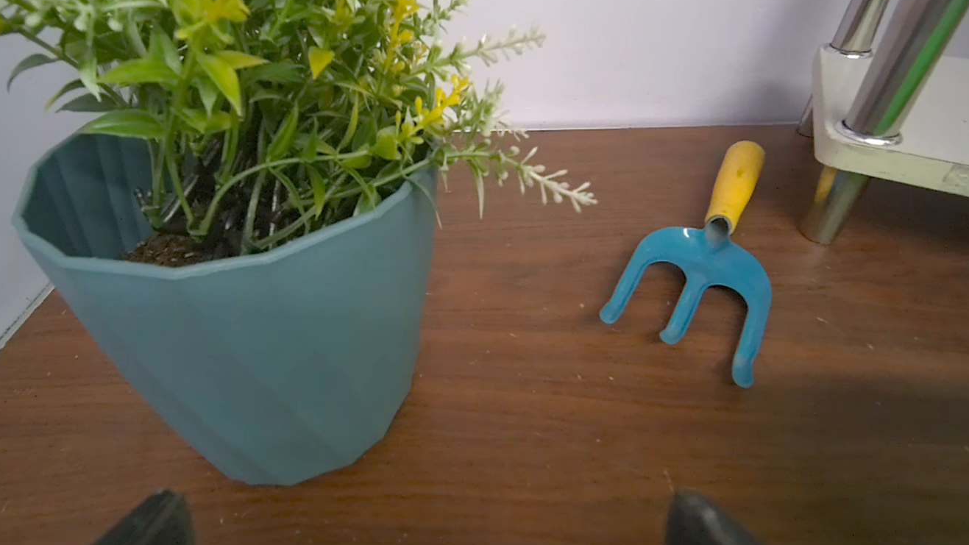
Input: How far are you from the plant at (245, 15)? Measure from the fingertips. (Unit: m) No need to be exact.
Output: 0.10 m
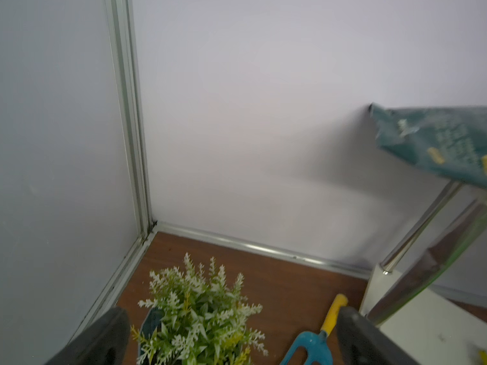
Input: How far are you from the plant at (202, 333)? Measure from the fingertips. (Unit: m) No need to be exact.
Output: 0.18 m
